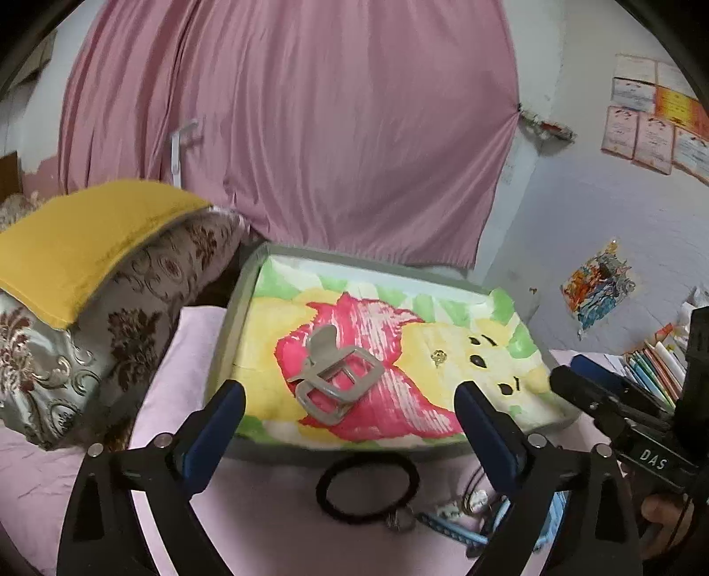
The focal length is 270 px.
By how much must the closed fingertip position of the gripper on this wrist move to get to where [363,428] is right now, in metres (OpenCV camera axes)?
(0.009, 0.045, 0.038)

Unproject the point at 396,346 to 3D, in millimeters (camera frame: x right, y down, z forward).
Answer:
(45, 37, 262)

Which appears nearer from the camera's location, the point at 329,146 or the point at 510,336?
the point at 510,336

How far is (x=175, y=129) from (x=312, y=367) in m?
1.31

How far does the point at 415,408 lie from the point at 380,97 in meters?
1.17

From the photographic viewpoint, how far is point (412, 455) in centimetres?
14.2

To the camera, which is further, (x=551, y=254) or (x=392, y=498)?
(x=551, y=254)

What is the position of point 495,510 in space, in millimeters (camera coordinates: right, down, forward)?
(103, 144, 133)

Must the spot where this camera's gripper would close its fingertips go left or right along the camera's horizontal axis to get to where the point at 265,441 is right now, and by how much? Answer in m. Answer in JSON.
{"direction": "left", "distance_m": 0.040}

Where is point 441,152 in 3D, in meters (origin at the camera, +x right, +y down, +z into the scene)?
(0.412, -0.707, 1.036)

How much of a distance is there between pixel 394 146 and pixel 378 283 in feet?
3.10

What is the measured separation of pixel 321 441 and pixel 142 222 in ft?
1.62

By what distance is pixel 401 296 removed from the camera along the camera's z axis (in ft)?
1.15

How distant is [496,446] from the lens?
0.07 metres

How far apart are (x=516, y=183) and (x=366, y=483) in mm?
1581

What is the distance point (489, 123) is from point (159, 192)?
136.4cm

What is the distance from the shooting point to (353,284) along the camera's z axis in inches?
13.54

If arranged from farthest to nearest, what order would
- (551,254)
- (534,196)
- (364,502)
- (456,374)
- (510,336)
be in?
(534,196) > (551,254) > (510,336) > (456,374) > (364,502)

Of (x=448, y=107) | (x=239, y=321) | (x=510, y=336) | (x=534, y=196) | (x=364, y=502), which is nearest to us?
(x=364, y=502)

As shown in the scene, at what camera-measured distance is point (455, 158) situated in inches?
41.73

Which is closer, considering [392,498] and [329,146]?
[392,498]

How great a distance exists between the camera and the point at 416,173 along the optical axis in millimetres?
1094

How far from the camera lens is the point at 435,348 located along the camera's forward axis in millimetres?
274

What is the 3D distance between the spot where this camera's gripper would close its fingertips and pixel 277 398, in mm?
73

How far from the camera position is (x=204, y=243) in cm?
65.1

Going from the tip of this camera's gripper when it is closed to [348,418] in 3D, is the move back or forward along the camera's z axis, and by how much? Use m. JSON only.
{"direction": "forward", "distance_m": 0.045}

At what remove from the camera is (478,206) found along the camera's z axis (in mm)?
1229
